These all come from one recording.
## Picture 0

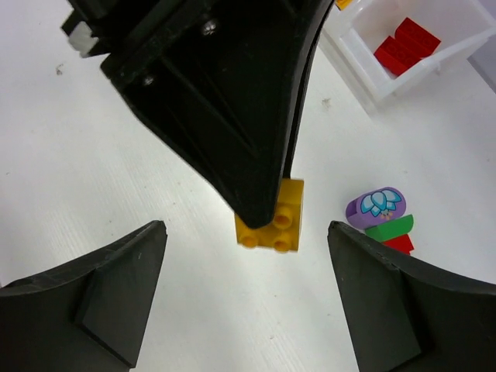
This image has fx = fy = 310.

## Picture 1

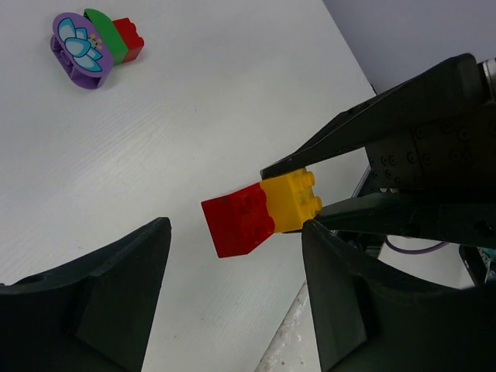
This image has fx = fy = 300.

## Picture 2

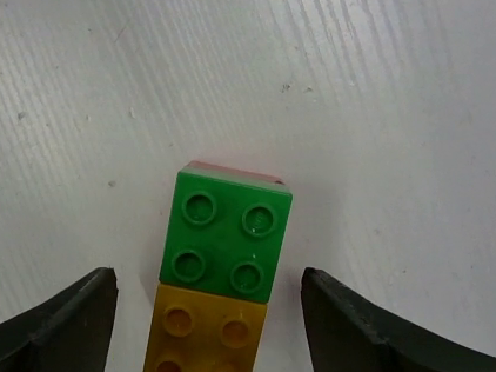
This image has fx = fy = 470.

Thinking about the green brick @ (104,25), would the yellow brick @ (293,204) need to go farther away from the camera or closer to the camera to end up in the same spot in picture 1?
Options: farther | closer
farther

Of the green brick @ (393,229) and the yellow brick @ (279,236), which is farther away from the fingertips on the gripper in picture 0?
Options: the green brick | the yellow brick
the green brick

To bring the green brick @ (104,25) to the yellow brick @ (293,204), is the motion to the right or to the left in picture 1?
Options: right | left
right

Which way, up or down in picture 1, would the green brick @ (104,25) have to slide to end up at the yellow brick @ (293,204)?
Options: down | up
down

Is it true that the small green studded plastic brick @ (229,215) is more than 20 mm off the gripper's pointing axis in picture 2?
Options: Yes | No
Yes

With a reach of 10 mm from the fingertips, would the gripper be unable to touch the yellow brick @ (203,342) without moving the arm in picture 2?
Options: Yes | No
Yes

